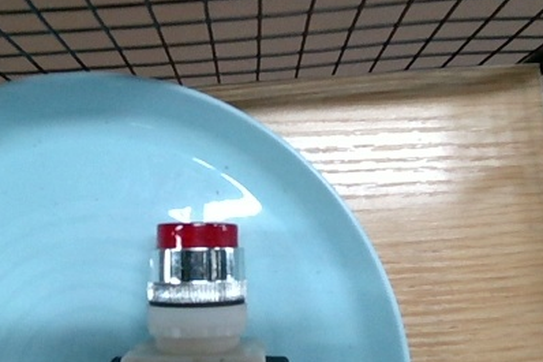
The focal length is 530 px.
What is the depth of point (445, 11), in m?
0.156
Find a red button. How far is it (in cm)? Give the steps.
Pixel: (172, 235)
Edges: (157, 235), (236, 235)
Span in the image = 236 - 157 = 79 px
True span ≈ 2.2 cm
Distance = focal length × true span / span in the image = 530 × 2.2 / 79 = 14.8 cm
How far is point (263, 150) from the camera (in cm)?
16.1
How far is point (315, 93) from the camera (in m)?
0.181
